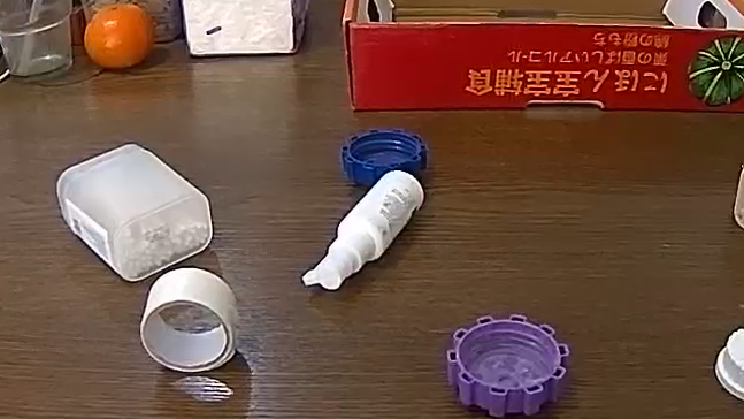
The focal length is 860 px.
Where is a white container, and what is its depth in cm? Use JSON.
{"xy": [128, 204], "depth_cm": 46.6}
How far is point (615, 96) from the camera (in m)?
0.648
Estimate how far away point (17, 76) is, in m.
0.730
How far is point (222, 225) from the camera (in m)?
0.519
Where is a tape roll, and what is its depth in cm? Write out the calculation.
Location: (191, 312)
Edge pixels: (189, 268), (189, 372)
Size in the image = 372 − 268 = 104 px
Actual size ≈ 5.1 cm
Distance = focal length × actual size ÷ size in the image = 860 × 5.1 ÷ 104 = 42.2 cm
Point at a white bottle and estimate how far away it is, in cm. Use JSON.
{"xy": [383, 214], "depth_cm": 48.1}
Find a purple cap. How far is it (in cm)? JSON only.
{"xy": [504, 365], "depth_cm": 39.6}
